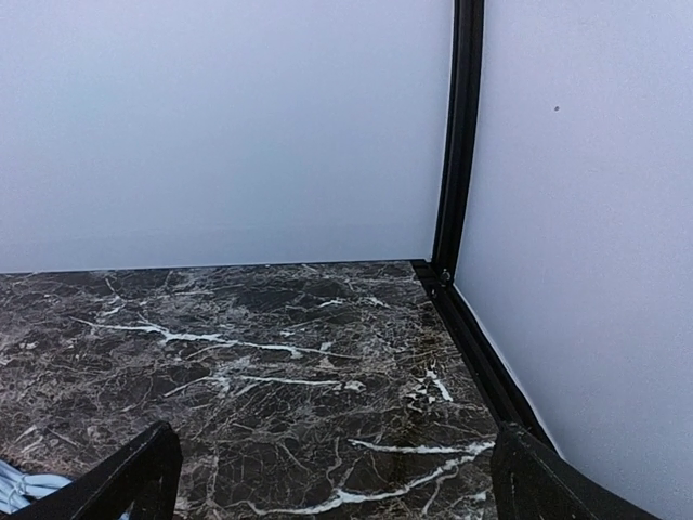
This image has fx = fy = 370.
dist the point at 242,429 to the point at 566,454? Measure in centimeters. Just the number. 27.4
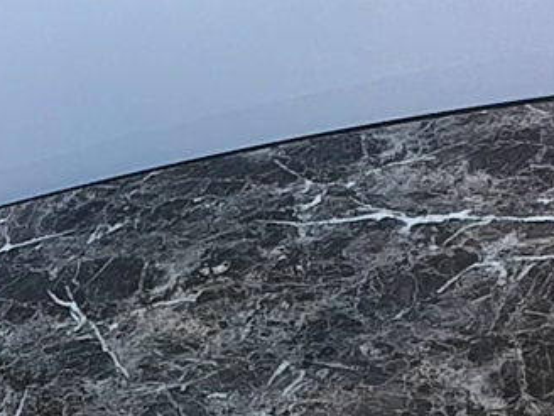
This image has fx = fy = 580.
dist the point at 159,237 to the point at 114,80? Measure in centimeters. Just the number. 19.1
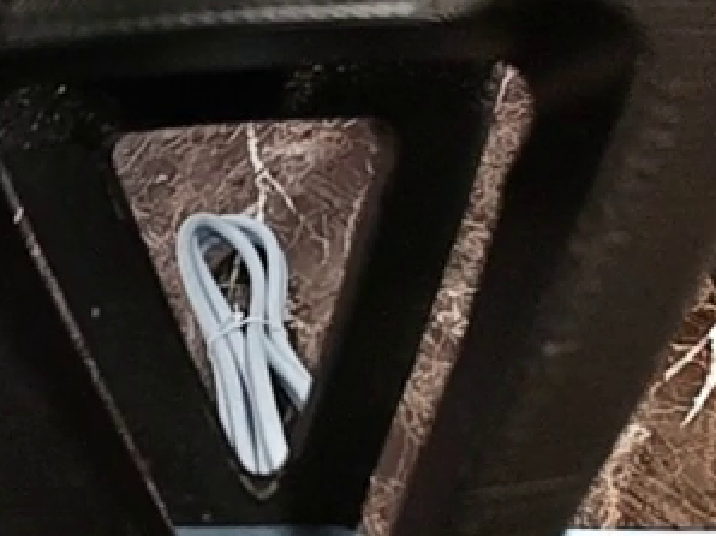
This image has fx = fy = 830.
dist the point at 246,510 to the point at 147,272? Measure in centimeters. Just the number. 3.2
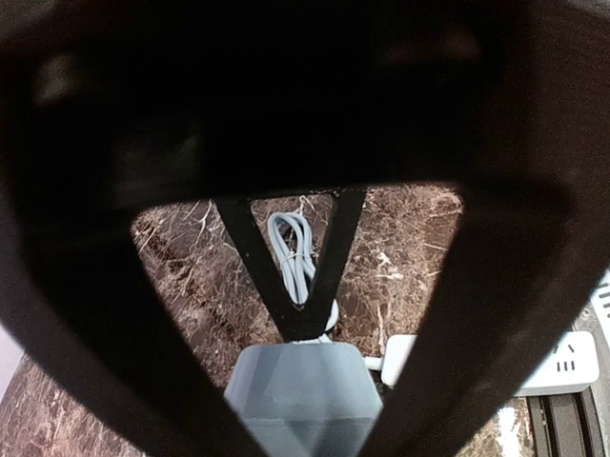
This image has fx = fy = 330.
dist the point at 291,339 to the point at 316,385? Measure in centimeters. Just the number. 6.0
